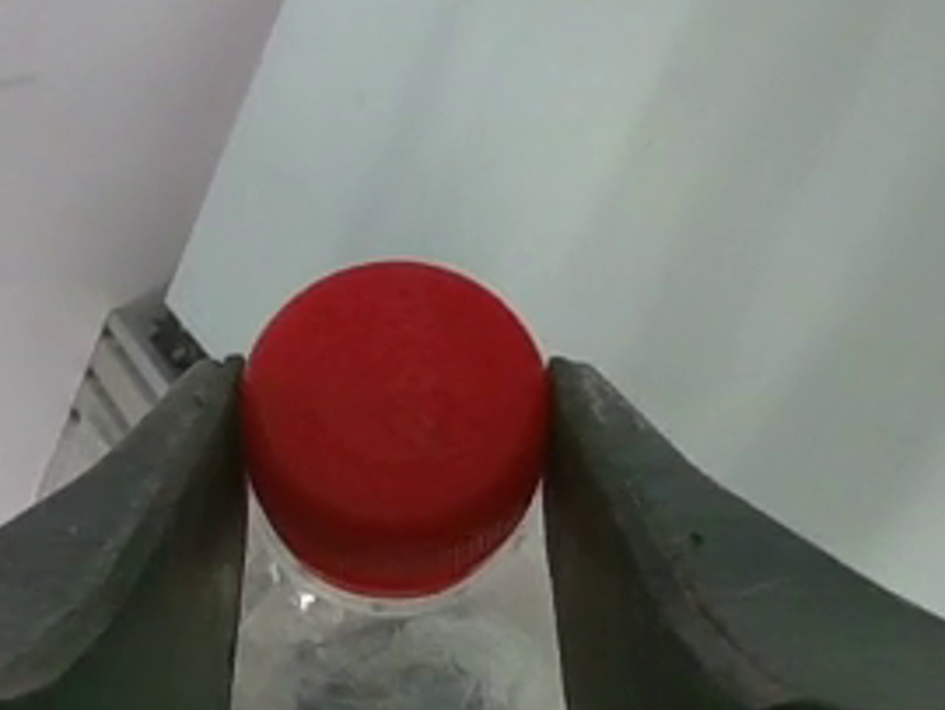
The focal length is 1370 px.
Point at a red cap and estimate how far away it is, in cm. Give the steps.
Pixel: (397, 382)
Edge pixels: (395, 264), (395, 596)
Span in pixels = 596 - 264 = 332 px
True span ≈ 3.2 cm
Distance = focal length × true span / span in pixels = 1370 × 3.2 / 332 = 13.2 cm
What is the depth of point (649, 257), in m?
0.517
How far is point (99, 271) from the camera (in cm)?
85.8
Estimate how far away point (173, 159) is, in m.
0.851
